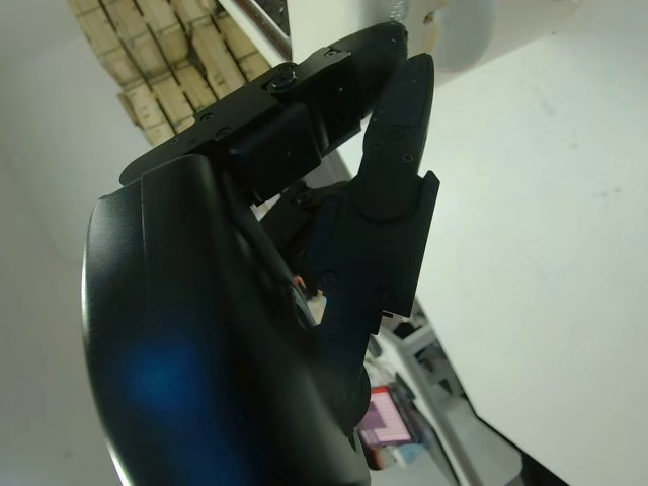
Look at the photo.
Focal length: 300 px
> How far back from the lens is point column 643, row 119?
18.9 centimetres
